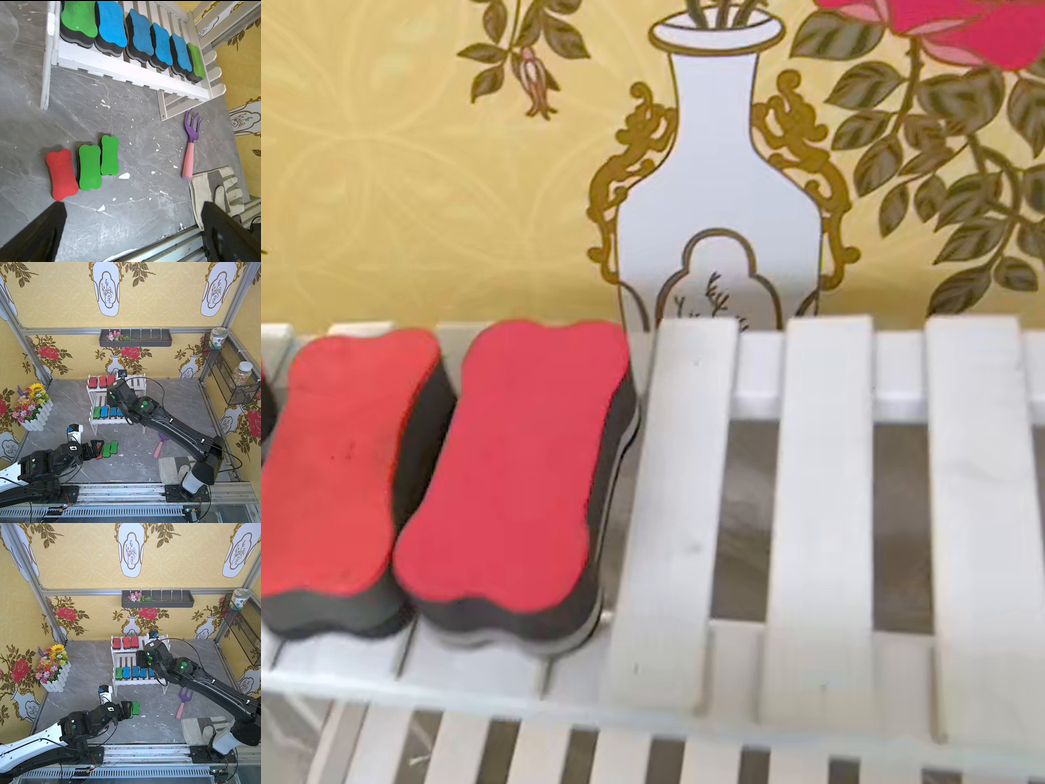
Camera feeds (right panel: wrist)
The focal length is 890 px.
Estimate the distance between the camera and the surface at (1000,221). Around 54.1 cm.
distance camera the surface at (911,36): Around 48.3 cm.
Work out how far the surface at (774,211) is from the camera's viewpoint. Around 55.4 cm.
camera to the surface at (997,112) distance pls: Around 50.1 cm.
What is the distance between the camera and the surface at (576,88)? Around 51.7 cm.
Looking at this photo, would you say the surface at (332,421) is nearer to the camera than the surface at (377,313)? Yes.
